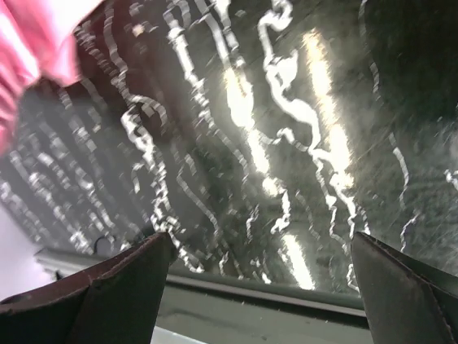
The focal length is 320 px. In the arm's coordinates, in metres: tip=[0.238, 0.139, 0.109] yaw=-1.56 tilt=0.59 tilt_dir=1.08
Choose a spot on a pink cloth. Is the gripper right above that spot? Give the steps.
Pink cloth: at (37, 40)
Going straight down, the gripper lands at: (332, 158)
Error right in the image ≈ -0.272 m
Error up in the image ≈ 0.061 m
Image right, in the arm's axes = (cos(yaw), sin(yaw)) = (cos(-1.56), sin(-1.56)) = (0.011, -1.000)
Image up, in the arm's axes = (-sin(yaw), cos(yaw)) = (1.000, 0.011)
Move = error right * image right + error up * image up = -0.272 * (0.011, -1.000) + 0.061 * (1.000, 0.011) = (0.058, 0.273) m
New position = tip + move = (0.238, 0.139) + (0.058, 0.273) = (0.296, 0.412) m
Length of the move = sqrt(0.058^2 + 0.273^2) = 0.279 m
Lined up (within 0.02 m)? 0.279 >= 0.02, so no
